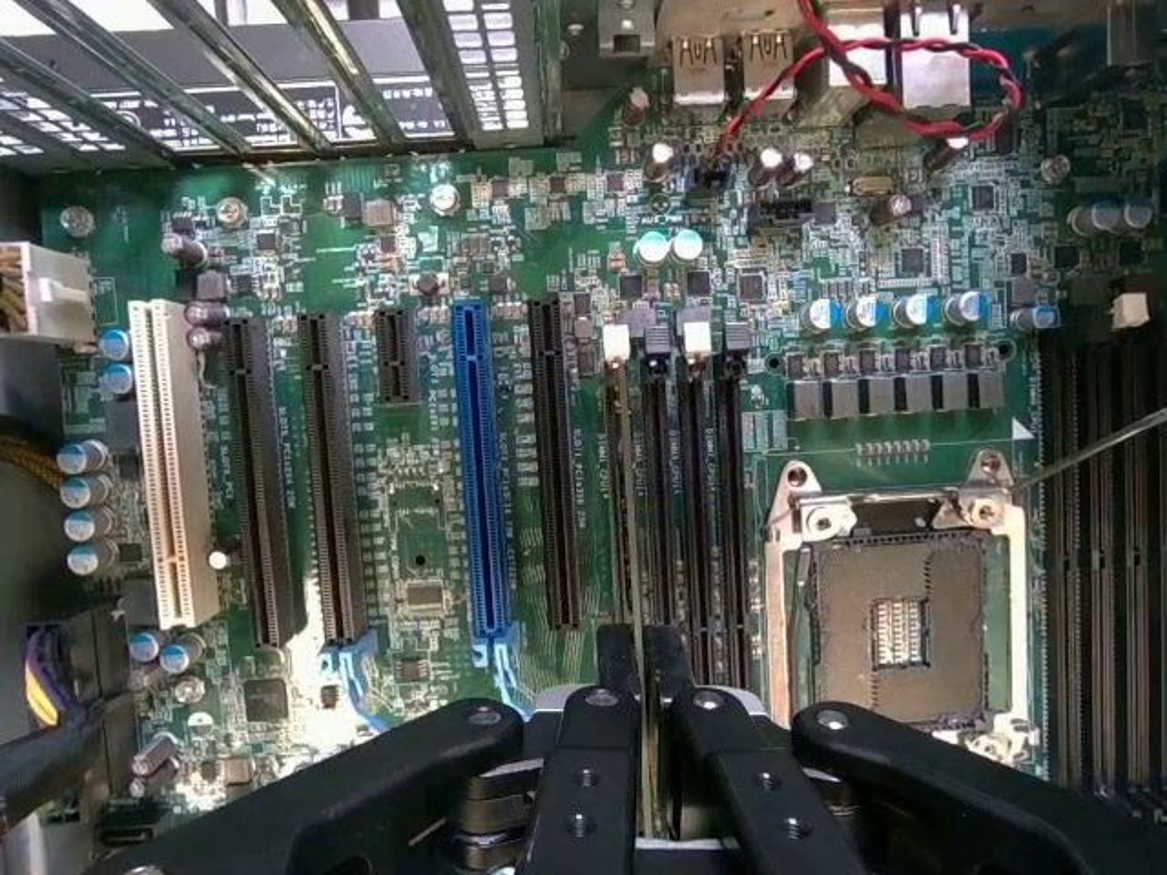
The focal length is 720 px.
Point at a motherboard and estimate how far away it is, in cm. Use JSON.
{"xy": [440, 414], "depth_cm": 20.2}
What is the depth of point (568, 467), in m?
0.20
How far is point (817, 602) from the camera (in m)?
0.21
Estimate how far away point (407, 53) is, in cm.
19.5
